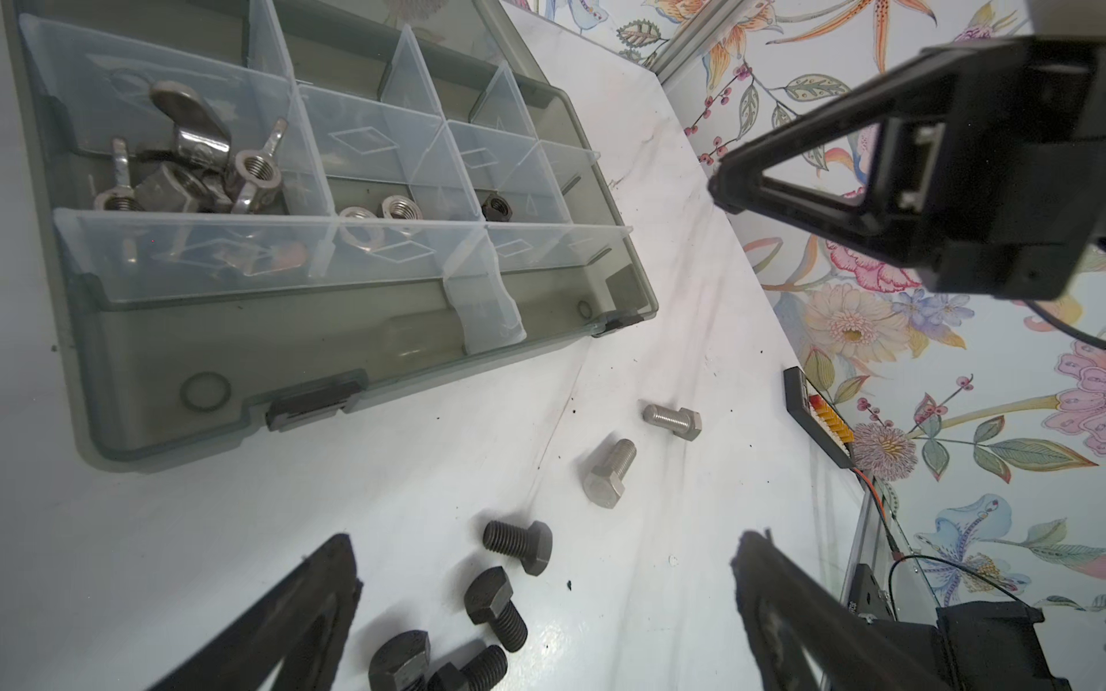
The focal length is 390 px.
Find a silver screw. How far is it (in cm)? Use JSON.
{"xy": [681, 421], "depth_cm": 32.5}
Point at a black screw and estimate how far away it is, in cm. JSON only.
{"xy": [524, 543], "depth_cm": 20.4}
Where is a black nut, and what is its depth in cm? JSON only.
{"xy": [401, 660], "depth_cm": 15.1}
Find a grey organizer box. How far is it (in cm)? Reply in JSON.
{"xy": [243, 322], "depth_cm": 17.3}
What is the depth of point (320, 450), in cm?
17.5
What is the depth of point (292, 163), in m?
0.172
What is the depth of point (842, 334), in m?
0.616
